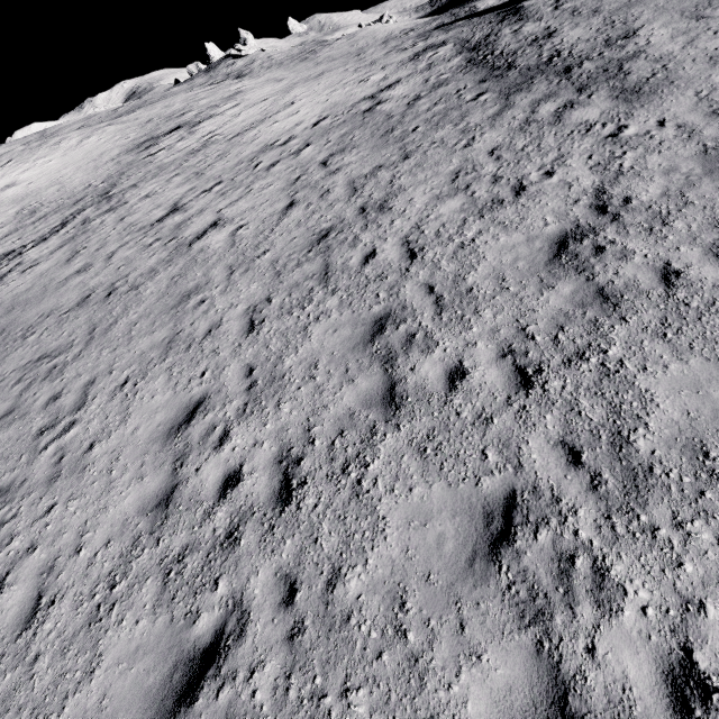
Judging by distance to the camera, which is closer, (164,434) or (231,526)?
(231,526)

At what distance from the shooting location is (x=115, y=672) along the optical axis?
4559 millimetres

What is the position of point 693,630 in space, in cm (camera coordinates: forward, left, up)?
(350, -326, -264)

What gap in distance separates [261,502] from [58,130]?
50.4 meters

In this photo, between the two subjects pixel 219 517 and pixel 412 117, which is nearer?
pixel 219 517

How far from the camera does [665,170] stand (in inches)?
315

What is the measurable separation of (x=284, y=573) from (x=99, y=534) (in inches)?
136

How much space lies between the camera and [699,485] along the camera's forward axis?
13.9ft

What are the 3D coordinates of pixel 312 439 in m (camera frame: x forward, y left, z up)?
(6.01, 0.78, -1.34)

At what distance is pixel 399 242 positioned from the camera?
8922 millimetres

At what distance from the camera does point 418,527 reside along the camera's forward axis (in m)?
4.72

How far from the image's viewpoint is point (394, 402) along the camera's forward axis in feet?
19.9

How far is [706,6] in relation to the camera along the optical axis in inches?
515

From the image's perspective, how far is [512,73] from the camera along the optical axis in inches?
548

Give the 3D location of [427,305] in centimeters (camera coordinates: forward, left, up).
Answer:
(730, -138, 111)

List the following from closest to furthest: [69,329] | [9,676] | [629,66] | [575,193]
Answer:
[9,676] → [575,193] → [69,329] → [629,66]

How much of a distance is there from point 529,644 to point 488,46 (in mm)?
22831

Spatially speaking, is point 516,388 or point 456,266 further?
point 456,266

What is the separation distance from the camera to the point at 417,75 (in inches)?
675

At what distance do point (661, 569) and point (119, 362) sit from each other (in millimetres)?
10520

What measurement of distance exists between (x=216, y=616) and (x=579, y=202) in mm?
10256

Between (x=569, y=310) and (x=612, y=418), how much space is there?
216 centimetres

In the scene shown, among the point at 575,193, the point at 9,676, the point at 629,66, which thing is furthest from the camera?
the point at 629,66
